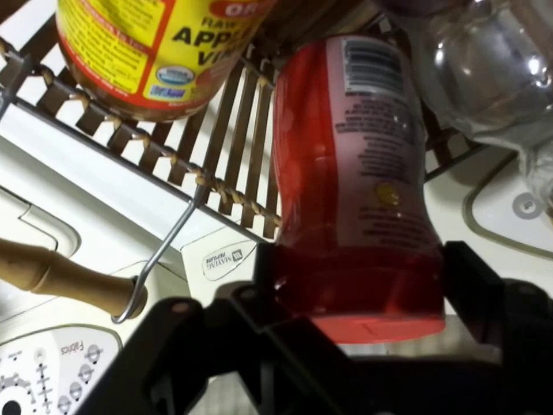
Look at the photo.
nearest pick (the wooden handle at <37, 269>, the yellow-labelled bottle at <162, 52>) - The yellow-labelled bottle
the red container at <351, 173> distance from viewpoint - 15.1 cm
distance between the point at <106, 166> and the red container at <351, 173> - 24.2 cm
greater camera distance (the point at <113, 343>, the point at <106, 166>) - The point at <113, 343>
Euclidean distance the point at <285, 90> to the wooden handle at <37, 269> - 13.6 cm
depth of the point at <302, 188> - 15.8 cm
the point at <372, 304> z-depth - 13.3 cm
